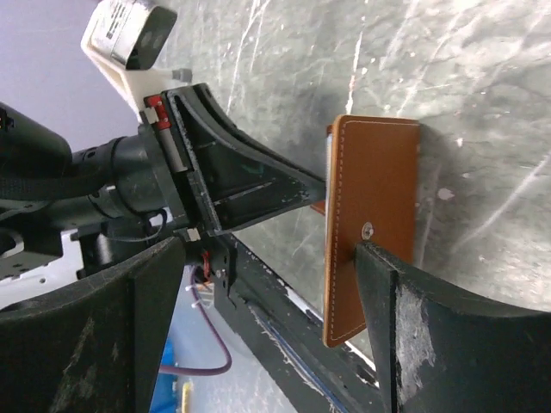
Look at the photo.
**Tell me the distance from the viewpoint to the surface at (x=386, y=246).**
0.181 meters

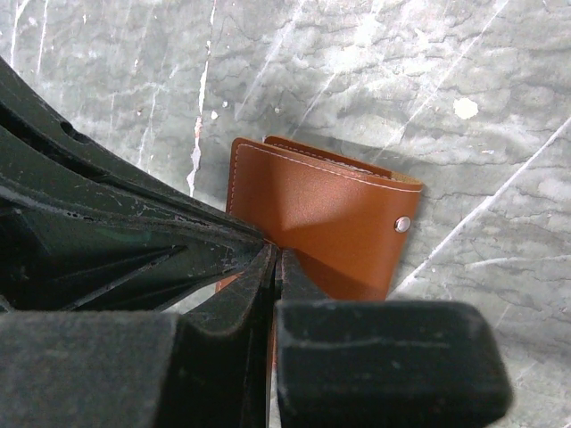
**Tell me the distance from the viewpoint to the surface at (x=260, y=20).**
0.150 meters

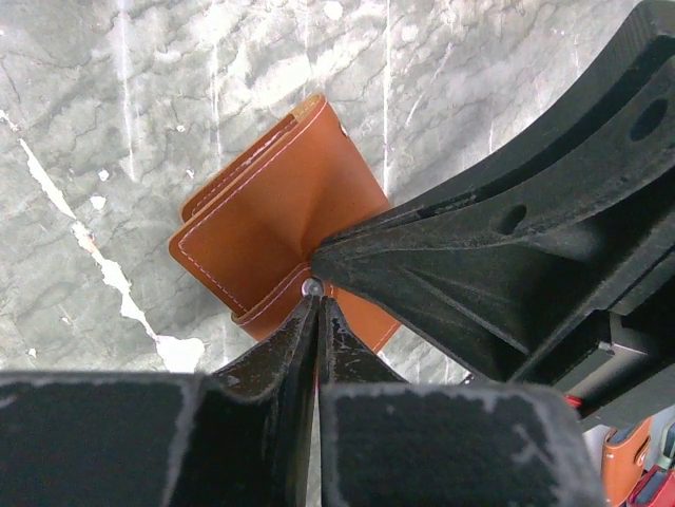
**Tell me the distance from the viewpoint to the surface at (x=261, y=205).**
0.143 meters

